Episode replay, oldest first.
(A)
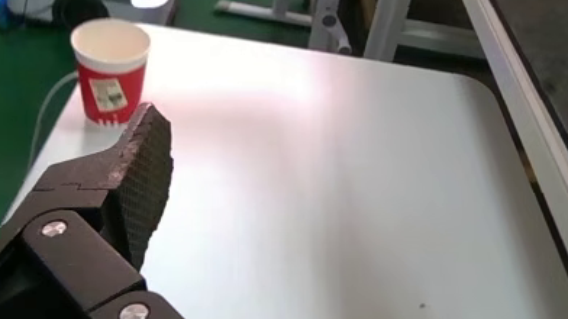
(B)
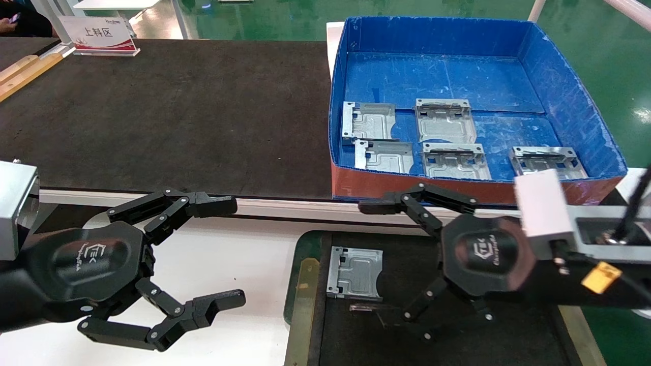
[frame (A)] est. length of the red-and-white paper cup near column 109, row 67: 5.0 inches
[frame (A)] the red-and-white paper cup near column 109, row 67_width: 2.9 inches
